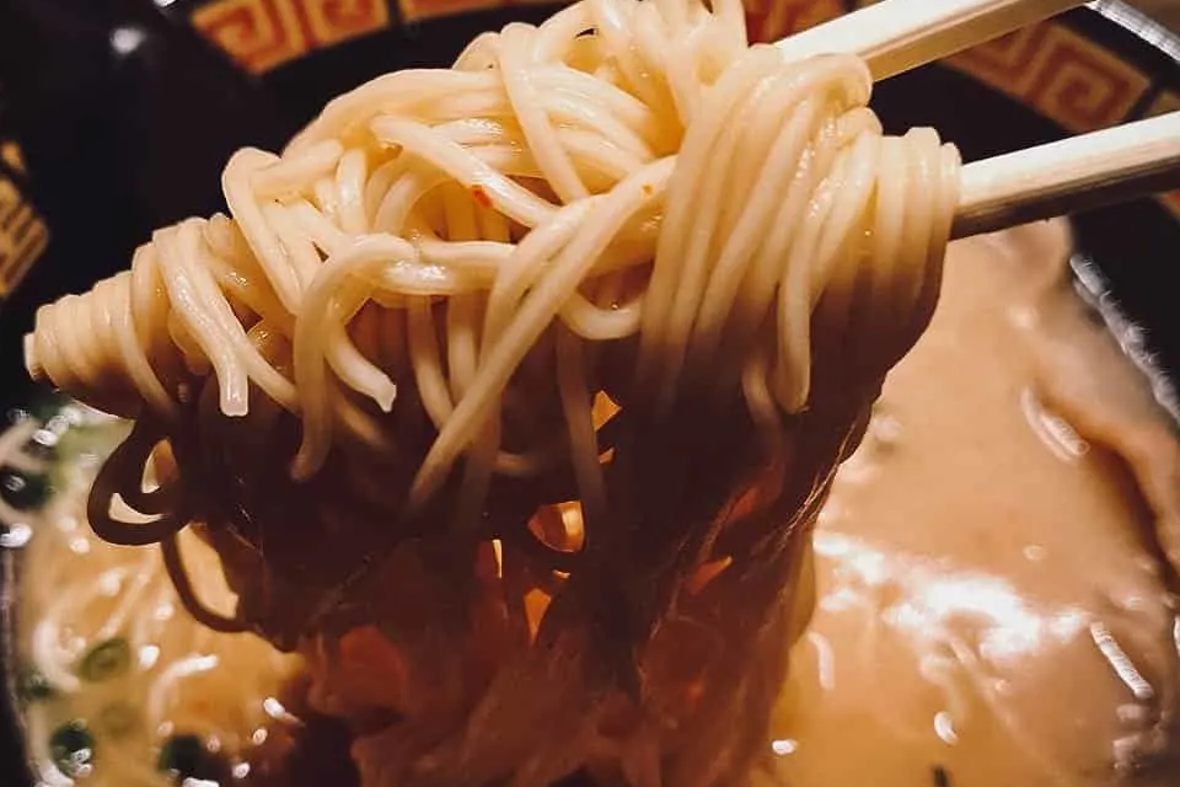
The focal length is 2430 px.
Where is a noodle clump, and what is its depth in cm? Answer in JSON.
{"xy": [524, 394], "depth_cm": 26.4}
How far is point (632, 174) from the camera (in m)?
0.260
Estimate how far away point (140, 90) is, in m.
0.357
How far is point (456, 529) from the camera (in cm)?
27.0
